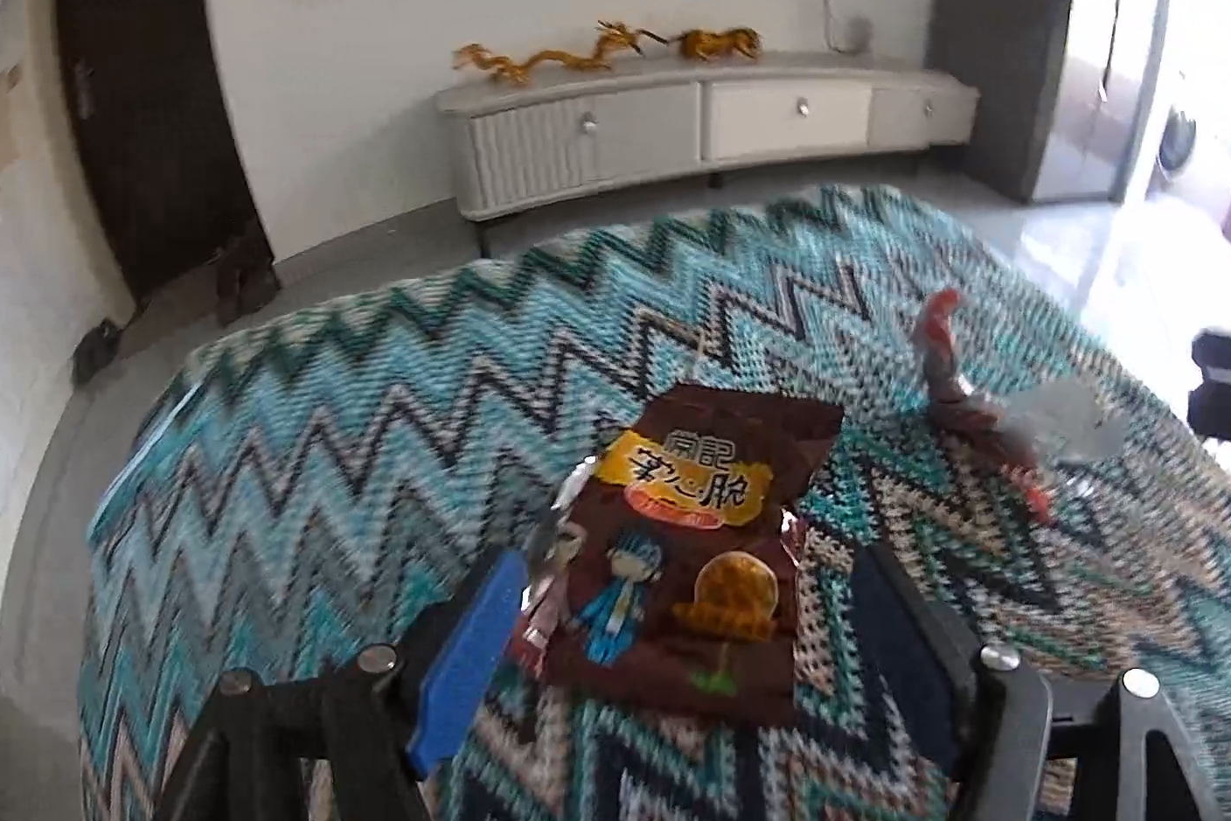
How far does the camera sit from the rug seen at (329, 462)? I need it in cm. 20.2 cm
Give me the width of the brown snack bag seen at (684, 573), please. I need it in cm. 7.2 cm
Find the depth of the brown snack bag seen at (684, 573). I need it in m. 0.161 m
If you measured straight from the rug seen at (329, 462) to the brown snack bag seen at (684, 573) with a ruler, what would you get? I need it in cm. 16.8 cm
